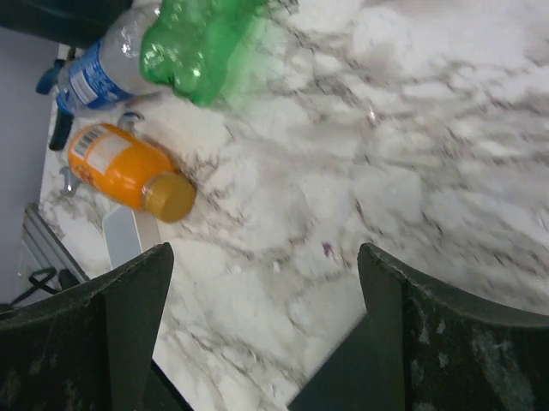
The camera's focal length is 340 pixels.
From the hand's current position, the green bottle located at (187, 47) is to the left.
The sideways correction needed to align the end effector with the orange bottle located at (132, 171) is 113 mm left.
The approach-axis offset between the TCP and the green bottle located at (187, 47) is 144 mm.
